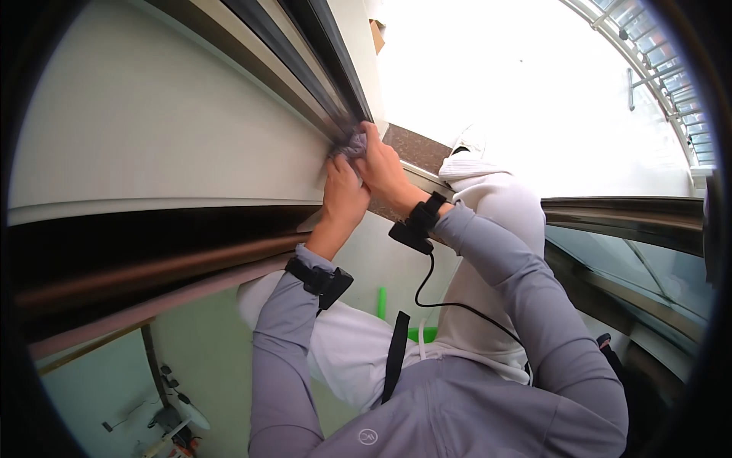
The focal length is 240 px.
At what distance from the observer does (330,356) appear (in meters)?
0.344

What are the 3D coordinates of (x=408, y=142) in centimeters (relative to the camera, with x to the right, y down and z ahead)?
(13.9, -27.8, 71.0)

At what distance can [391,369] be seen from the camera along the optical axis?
370 mm

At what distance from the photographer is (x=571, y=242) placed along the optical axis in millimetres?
606

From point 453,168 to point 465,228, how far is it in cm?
31.8

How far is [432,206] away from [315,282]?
0.188 metres

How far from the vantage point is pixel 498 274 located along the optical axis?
25.7cm

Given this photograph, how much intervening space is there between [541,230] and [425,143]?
1.659 feet

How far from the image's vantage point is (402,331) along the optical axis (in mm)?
454

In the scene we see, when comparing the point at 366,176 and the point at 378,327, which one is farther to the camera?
the point at 378,327

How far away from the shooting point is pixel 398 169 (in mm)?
326

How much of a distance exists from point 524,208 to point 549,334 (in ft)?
0.610

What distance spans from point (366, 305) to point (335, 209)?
527mm

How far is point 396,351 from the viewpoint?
15.67 inches

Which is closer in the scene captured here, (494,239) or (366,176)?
(494,239)

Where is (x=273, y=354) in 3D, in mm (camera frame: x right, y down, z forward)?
(-120, 162, 257)

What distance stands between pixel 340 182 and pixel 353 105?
0.113 metres

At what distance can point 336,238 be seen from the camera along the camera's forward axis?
0.324m

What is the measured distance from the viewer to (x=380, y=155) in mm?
320

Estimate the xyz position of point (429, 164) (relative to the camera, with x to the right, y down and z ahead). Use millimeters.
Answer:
(203, -205, 706)

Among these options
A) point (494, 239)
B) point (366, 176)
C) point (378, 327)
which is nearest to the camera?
point (494, 239)

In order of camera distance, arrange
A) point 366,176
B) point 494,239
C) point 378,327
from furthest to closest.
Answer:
point 378,327, point 366,176, point 494,239
